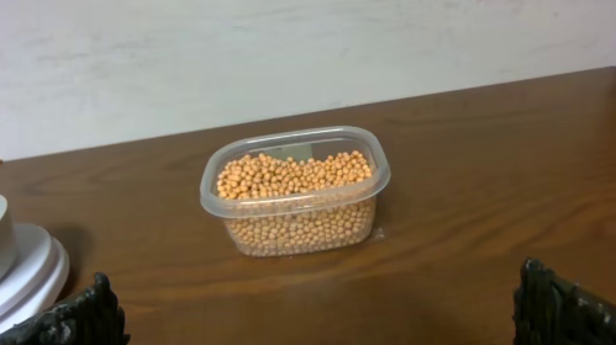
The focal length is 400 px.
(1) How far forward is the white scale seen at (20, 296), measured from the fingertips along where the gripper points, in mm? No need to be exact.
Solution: 166
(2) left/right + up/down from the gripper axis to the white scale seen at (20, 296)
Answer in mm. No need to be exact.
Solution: 225 to the left; 147 down
